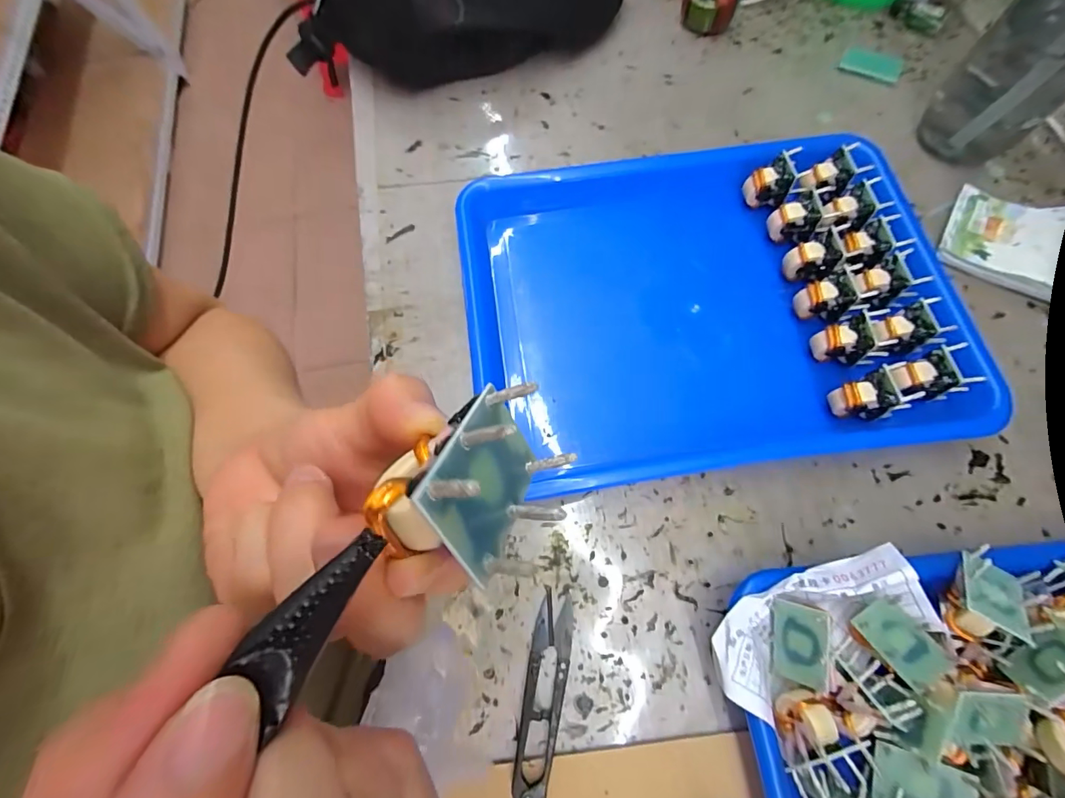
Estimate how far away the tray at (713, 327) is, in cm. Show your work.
Endpoints: (470, 369), (962, 299)
Real size ≈ 35.3 cm
Size in the image = √((962 - 470)² + (369 - 299)²) = 497 px
Focal length ≈ 460 px
Distance from the camera = focal length × real size / size in the image = 460 × 35.3 / 497 = 32.7 cm
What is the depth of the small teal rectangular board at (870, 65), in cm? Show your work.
Endpoints: (842, 55), (901, 74)
Real size ≈ 5.7 cm
Size in the image = √((901 - 842)² + (74 - 55)²) = 62 px
Distance from the camera = focal length × real size / size in the image = 460 × 5.7 / 62 = 42.3 cm
